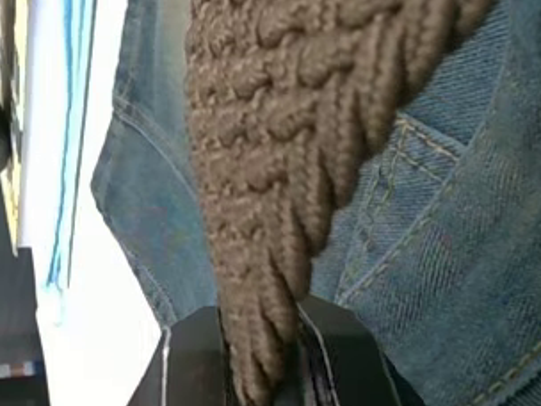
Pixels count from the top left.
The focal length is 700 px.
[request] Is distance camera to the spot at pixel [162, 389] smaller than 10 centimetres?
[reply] yes
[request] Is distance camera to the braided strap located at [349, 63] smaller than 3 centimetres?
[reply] no
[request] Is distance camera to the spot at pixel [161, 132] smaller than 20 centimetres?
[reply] no
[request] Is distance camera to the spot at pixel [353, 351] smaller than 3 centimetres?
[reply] no
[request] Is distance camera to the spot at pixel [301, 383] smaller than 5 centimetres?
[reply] no
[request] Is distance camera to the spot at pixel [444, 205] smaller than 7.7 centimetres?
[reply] no
